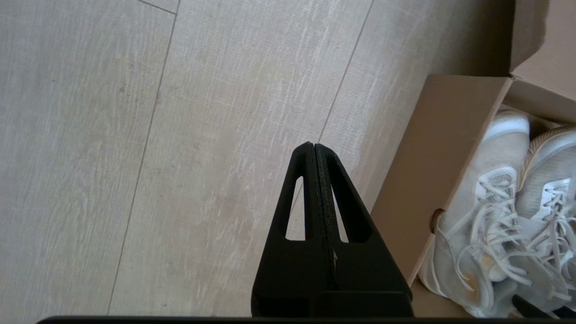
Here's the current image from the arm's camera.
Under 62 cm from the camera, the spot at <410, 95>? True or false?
true
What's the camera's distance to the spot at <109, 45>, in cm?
It's 32.5 cm away.
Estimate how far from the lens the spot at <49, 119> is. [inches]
It's roughly 13.2 in from the lens.
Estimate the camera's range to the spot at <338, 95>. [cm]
It's roughly 39.0 cm from the lens.
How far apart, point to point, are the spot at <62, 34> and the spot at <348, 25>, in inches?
I'd say 12.8 in.
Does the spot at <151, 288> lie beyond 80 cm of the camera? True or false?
false
